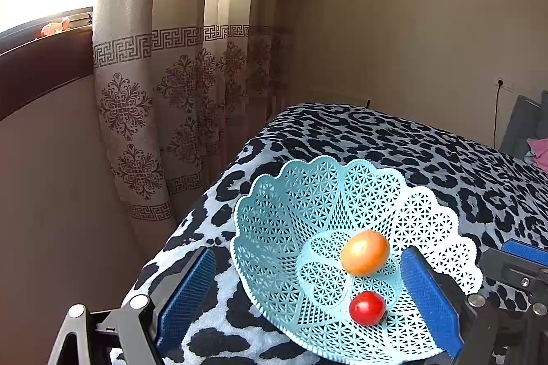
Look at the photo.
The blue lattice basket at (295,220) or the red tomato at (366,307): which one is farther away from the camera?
the blue lattice basket
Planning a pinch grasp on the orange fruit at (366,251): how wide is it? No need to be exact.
approx. 44 mm
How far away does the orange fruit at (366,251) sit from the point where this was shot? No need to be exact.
approx. 204 mm
